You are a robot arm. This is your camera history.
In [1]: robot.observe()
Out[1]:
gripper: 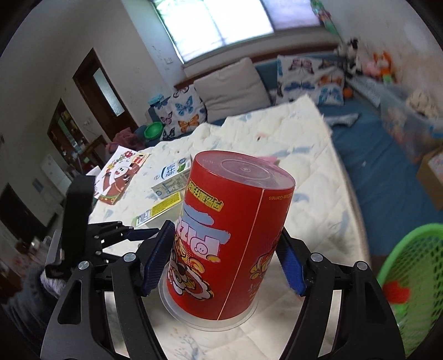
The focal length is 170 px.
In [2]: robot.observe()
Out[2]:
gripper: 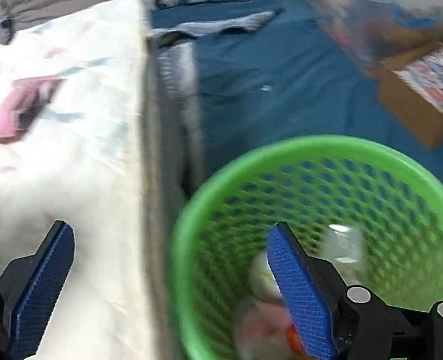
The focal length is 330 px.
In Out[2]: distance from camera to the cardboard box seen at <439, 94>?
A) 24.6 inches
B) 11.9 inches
A) 24.6 inches
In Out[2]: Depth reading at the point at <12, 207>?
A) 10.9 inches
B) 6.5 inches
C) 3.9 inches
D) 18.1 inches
A) 10.9 inches
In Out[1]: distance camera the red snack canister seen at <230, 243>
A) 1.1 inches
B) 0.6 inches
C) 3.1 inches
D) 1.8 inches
C) 3.1 inches
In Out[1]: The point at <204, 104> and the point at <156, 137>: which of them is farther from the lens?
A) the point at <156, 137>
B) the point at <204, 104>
A) the point at <156, 137>
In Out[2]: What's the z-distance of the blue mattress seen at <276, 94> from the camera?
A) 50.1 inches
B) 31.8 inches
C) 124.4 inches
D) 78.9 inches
B) 31.8 inches
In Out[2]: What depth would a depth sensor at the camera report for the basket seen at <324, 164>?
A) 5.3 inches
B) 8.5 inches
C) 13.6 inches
C) 13.6 inches
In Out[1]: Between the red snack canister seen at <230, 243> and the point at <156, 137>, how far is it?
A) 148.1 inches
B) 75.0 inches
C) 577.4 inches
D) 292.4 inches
B) 75.0 inches
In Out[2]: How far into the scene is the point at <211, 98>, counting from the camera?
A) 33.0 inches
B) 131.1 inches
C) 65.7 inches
A) 33.0 inches
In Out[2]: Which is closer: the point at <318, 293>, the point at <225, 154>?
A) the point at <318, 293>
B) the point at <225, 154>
A) the point at <318, 293>
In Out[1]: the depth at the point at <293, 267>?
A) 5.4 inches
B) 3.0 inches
B) 3.0 inches
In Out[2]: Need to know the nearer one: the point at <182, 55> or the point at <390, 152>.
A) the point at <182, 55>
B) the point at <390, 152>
B) the point at <390, 152>
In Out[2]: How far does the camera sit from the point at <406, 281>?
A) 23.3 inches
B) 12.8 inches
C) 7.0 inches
B) 12.8 inches
